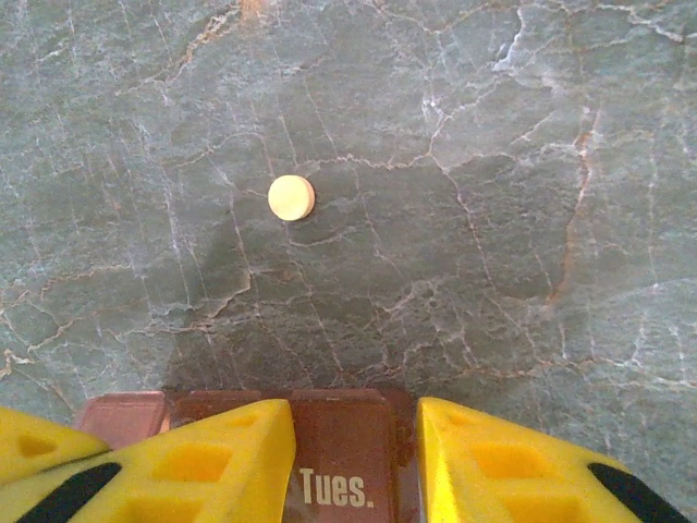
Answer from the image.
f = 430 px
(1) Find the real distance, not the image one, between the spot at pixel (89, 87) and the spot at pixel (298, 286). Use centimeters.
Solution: My estimate is 8.8 centimeters.
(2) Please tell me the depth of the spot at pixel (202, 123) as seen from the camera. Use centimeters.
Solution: 11.6 centimeters or so.
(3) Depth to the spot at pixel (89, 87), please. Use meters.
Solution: Maybe 0.126 meters.
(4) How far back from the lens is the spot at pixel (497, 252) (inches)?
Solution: 3.8 inches.
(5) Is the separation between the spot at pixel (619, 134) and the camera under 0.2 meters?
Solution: yes
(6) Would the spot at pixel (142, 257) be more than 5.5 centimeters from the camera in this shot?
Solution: yes
